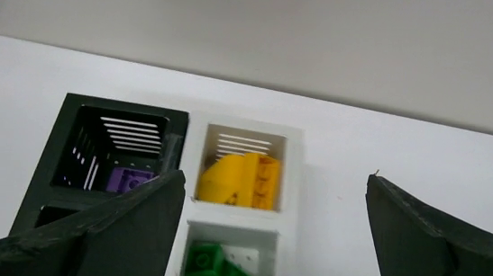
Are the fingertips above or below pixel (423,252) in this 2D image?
Above.
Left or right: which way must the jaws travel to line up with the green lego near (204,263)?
Left.
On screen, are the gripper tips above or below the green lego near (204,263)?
Above.
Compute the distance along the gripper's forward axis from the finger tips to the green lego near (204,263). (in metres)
About 0.042 m.
